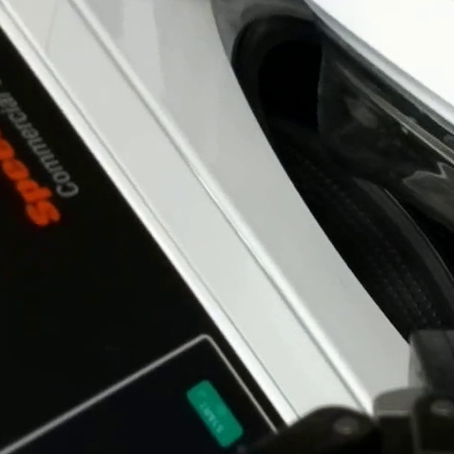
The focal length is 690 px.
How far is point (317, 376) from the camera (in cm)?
27.9
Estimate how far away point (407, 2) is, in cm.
32.2
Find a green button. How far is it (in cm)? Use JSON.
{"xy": [215, 413], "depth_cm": 23.9}
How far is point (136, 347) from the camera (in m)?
0.231
